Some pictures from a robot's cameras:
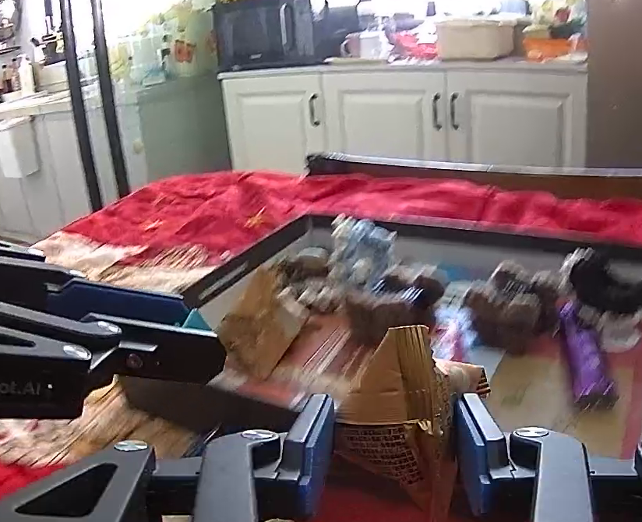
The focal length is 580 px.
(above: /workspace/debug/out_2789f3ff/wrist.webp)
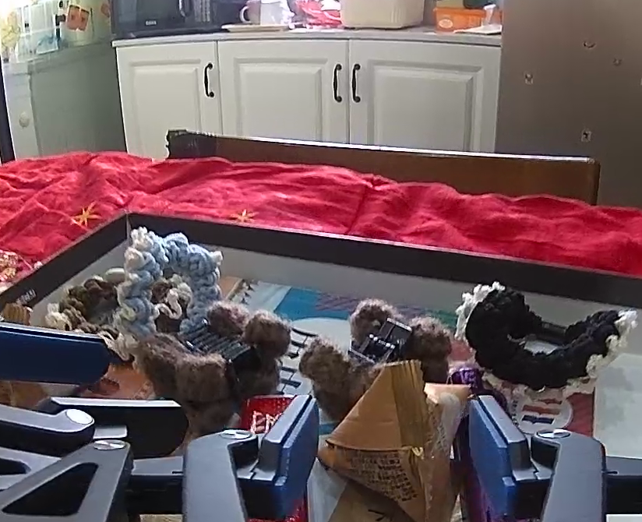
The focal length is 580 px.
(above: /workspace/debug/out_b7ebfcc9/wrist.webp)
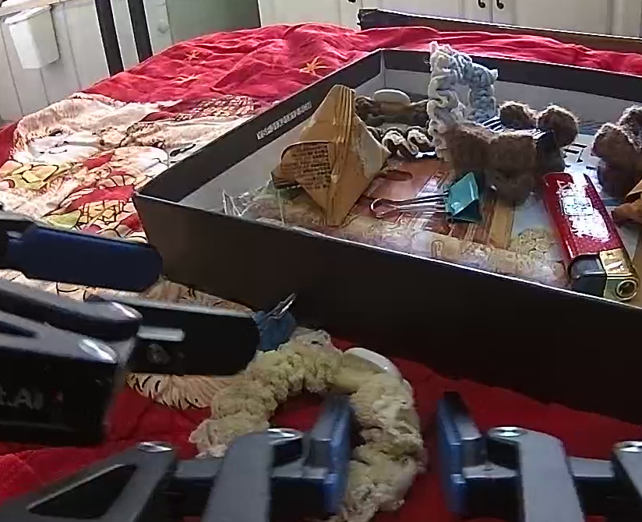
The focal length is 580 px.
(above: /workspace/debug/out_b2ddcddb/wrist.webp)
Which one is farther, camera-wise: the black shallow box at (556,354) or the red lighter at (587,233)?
the red lighter
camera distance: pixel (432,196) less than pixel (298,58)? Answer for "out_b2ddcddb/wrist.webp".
yes
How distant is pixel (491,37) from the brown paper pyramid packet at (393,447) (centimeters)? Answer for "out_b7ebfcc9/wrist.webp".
About 149cm, straight-line.
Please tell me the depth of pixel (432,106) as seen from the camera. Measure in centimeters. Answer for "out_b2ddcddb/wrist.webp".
Depth: 26cm.
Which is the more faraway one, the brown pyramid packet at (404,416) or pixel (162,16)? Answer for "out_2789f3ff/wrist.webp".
Pixel (162,16) is further.
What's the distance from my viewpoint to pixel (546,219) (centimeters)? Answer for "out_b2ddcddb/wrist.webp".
About 23cm.
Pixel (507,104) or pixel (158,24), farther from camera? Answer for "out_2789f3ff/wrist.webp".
Pixel (158,24) is further.
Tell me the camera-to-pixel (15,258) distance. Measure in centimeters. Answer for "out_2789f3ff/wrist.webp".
The camera is 21cm from pixel (15,258).
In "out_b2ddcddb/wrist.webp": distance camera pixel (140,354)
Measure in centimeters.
Roughly 14cm from the viewpoint.
